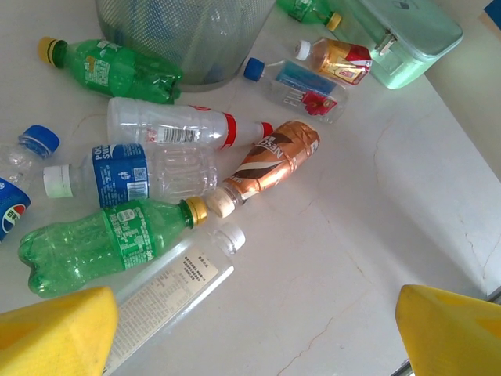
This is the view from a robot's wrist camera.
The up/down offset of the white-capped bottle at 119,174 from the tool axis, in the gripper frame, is 4.0cm down.
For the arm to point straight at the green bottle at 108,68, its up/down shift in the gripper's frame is 4.4cm up.
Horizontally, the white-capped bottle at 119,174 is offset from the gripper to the left.
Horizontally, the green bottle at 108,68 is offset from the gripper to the left.
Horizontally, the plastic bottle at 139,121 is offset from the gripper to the left.
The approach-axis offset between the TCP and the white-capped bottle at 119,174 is 19.1cm.
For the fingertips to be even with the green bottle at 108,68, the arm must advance 29.2cm.
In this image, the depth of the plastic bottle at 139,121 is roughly 31.8cm.
